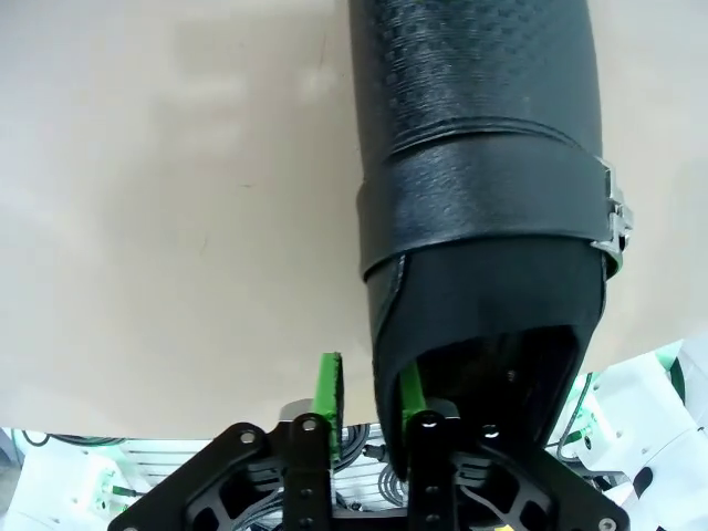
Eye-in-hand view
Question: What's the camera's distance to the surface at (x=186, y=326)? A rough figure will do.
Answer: About 187 mm.

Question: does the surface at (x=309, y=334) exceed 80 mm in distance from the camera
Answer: Yes

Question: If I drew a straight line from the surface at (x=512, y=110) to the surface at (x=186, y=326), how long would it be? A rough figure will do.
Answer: roughly 173 mm

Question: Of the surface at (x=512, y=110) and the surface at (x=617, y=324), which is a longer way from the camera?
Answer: Farther: the surface at (x=617, y=324)

